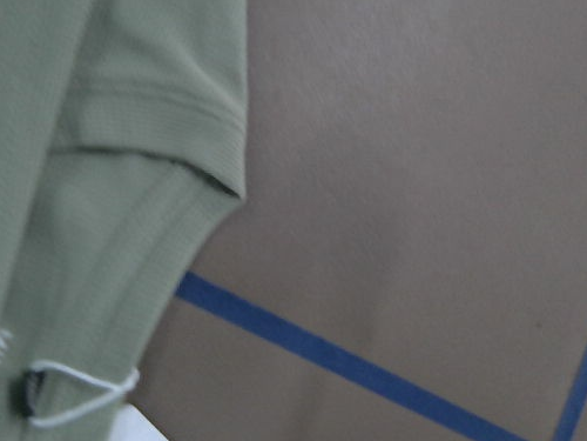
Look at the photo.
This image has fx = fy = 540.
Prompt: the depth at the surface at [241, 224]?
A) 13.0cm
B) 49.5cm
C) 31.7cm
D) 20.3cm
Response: D) 20.3cm

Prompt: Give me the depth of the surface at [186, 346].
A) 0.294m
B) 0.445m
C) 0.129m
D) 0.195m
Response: D) 0.195m

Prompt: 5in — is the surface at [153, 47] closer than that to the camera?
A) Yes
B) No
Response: B) No

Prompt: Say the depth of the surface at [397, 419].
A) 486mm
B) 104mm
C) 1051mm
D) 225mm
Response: D) 225mm

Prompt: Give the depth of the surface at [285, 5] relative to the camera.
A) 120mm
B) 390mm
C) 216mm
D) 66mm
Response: C) 216mm

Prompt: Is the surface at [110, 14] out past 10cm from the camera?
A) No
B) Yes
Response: B) Yes

